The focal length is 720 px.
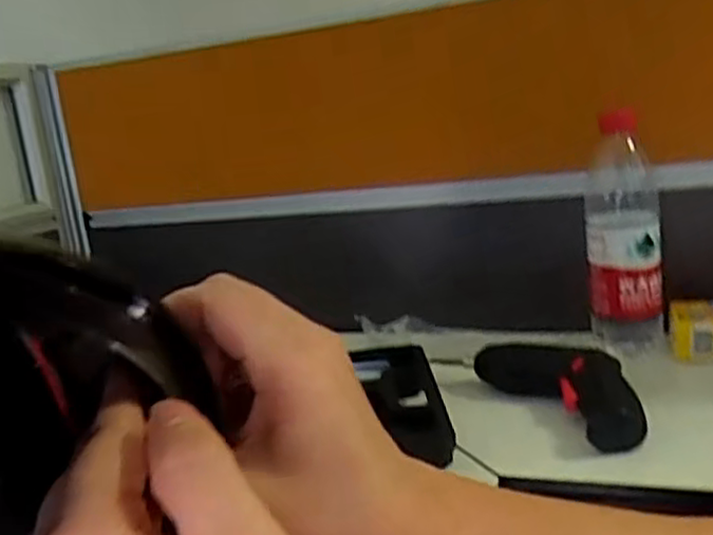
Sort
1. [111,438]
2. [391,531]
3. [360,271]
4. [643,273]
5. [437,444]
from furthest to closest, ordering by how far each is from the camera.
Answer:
[360,271]
[643,273]
[437,444]
[391,531]
[111,438]

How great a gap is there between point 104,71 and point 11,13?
0.17 meters

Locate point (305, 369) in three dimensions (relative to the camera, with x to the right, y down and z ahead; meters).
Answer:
(-0.016, 0.031, 0.221)

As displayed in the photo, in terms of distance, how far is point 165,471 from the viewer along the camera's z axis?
6.64 inches

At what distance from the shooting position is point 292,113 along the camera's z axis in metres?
0.84

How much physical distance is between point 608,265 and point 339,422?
507 millimetres

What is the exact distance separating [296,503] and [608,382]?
42.2 centimetres

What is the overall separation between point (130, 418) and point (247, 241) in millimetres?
675

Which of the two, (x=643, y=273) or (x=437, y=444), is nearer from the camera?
(x=437, y=444)

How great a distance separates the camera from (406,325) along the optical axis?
0.79 m

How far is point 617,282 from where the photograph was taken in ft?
2.19

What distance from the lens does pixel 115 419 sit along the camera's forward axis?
20.1cm

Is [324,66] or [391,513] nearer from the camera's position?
[391,513]

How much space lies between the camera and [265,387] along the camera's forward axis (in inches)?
8.70

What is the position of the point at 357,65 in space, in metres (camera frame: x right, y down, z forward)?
(0.001, -0.224, 0.799)

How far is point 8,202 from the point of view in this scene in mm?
899

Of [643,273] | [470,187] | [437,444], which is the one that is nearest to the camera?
[437,444]

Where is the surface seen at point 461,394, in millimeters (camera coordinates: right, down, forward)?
(92, 112, 638)

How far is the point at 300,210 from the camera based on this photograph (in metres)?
0.83

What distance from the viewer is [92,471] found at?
0.18m

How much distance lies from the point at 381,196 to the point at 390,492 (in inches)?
22.79

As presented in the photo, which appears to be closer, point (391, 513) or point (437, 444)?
point (391, 513)

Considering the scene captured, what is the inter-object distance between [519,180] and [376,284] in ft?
0.70
